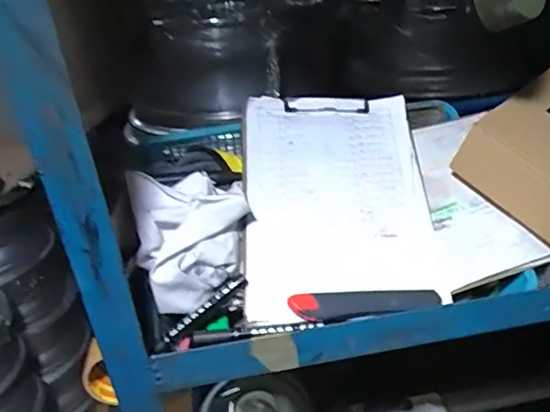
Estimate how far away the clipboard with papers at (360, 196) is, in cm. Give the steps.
Edge pixels: (347, 98), (347, 317)
Physical span: about 25.9 cm
Span in pixels = 317 - 98 = 219 px
Focal length: about 510 px
Distance from the camera = focal length * physical span / span in pixels = 510 * 25.9 / 219 = 60.3 cm
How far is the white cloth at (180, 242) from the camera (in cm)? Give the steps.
Edge pixels: (191, 173), (191, 312)
Physical span: about 15.7 cm
Span in pixels = 312 - 173 = 139 px
Distance from the camera = focal length * physical span / span in pixels = 510 * 15.7 / 139 = 57.6 cm
